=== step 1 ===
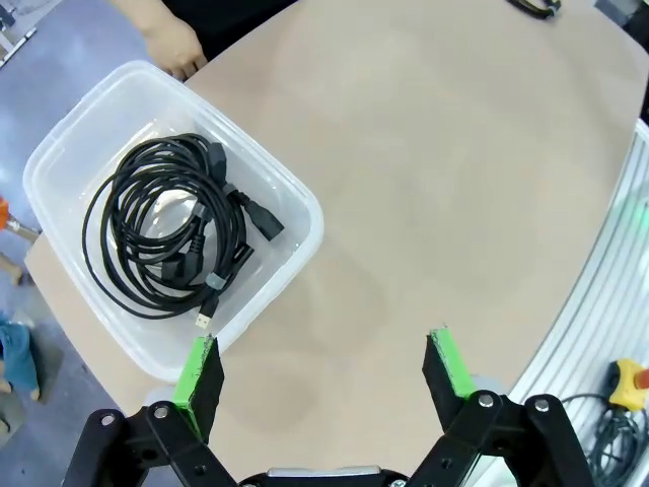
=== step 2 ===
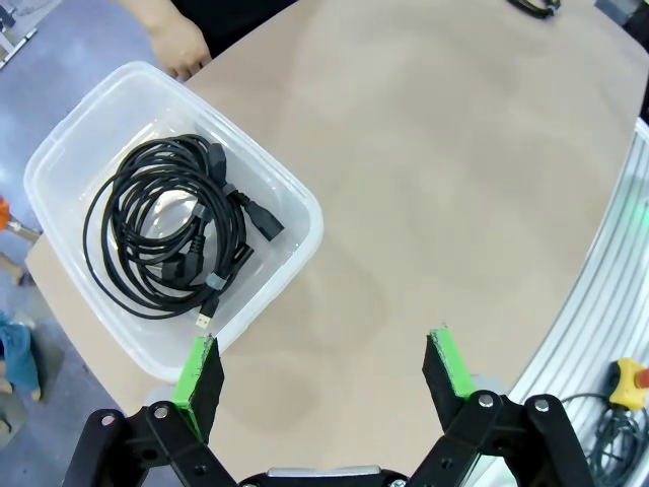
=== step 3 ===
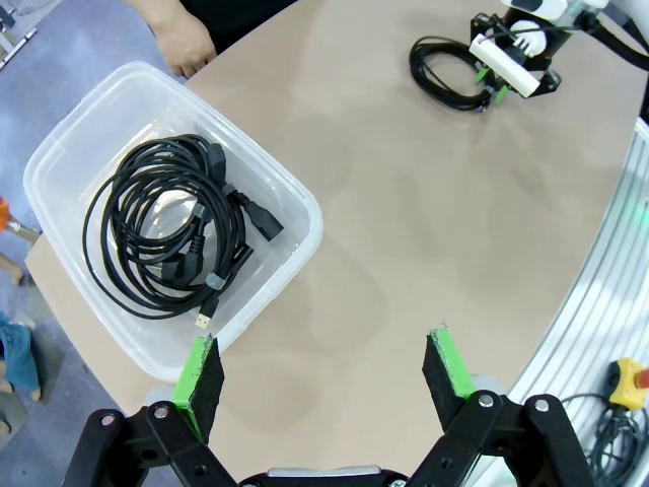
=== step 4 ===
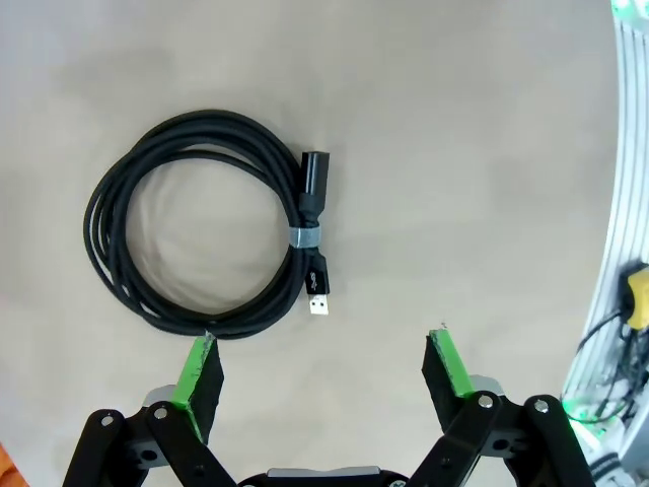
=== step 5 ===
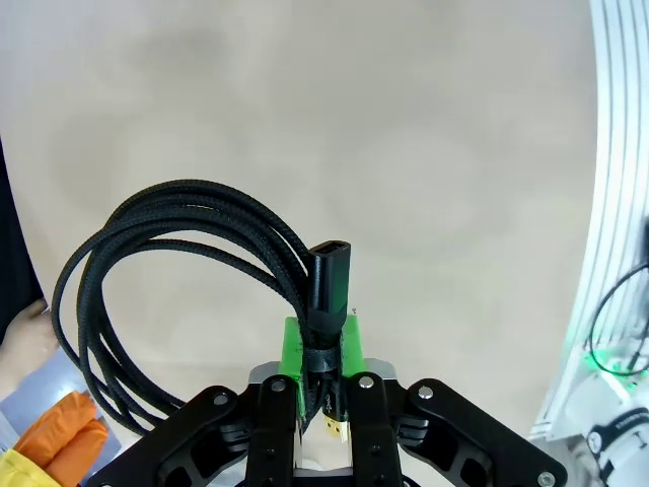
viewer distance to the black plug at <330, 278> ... 12.5 centimetres
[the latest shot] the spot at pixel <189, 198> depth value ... 13.2 centimetres
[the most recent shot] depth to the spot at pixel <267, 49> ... 24.6 centimetres
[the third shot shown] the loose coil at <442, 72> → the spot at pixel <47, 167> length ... 55.2 centimetres
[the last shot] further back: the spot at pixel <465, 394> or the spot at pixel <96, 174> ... the spot at pixel <465, 394>
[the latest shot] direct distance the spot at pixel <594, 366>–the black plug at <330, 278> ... 63.5 centimetres
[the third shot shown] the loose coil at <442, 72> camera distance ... 48.5 centimetres
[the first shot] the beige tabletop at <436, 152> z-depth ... 44.8 centimetres
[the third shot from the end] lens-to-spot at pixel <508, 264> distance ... 40.9 centimetres
